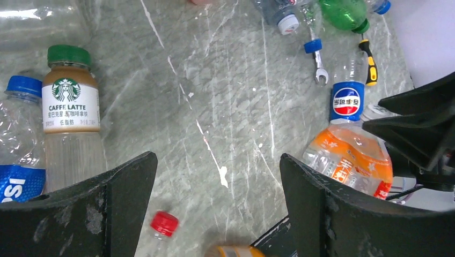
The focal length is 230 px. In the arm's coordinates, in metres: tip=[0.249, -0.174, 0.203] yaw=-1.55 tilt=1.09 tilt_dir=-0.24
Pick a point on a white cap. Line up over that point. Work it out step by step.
White cap: at (288, 24)
Spot straight below the gripper: (161, 159)
Gap right in the picture ~ 0.182 m
Gap up in the picture ~ 0.222 m
Picture right, in the arm's axes = (cos(yaw), sin(yaw)) = (cos(-1.55), sin(-1.55)) = (0.021, -1.000)
Picture up, in the arm's axes = (-sin(yaw), cos(yaw)) = (1.000, 0.021)
Move = gap right * picture right + gap up * picture up = 0.182 * (0.021, -1.000) + 0.222 * (1.000, 0.021) = (0.226, -0.177) m
Target = tip + move = (0.249, -0.174) + (0.226, -0.177) = (0.475, -0.351) m
Length of the move = sqrt(0.226**2 + (-0.177)**2) = 0.287 m
Lined up before the move (within 0.02 m)? 0.287 >= 0.02, so no
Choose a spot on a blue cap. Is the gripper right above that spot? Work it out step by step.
Blue cap: at (313, 45)
Spot straight below the gripper: (161, 159)
Gap right in the picture ~ 0.250 m
Gap up in the picture ~ 0.208 m
Picture right, in the arm's axes = (cos(yaw), sin(yaw)) = (cos(-1.55), sin(-1.55)) = (0.021, -1.000)
Picture up, in the arm's axes = (-sin(yaw), cos(yaw)) = (1.000, 0.021)
Move = gap right * picture right + gap up * picture up = 0.250 * (0.021, -1.000) + 0.208 * (1.000, 0.021) = (0.213, -0.246) m
Target = tip + move = (0.249, -0.174) + (0.213, -0.246) = (0.462, -0.420) m
Length of the move = sqrt(0.213**2 + (-0.246)**2) = 0.325 m
Lined up (within 0.02 m)? 0.325 >= 0.02, so no
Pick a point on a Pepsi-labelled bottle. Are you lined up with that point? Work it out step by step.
Pepsi-labelled bottle: at (351, 72)
Spot straight below the gripper: (161, 159)
Gap right in the picture ~ 0.333 m
Gap up in the picture ~ 0.168 m
Picture right, in the arm's axes = (cos(yaw), sin(yaw)) = (cos(-1.55), sin(-1.55)) = (0.021, -1.000)
Picture up, in the arm's axes = (-sin(yaw), cos(yaw)) = (1.000, 0.021)
Move = gap right * picture right + gap up * picture up = 0.333 * (0.021, -1.000) + 0.168 * (1.000, 0.021) = (0.175, -0.329) m
Target = tip + move = (0.249, -0.174) + (0.175, -0.329) = (0.424, -0.503) m
Length of the move = sqrt(0.175**2 + (-0.329)**2) = 0.373 m
Lined up (within 0.02 m)? 0.373 >= 0.02, so no
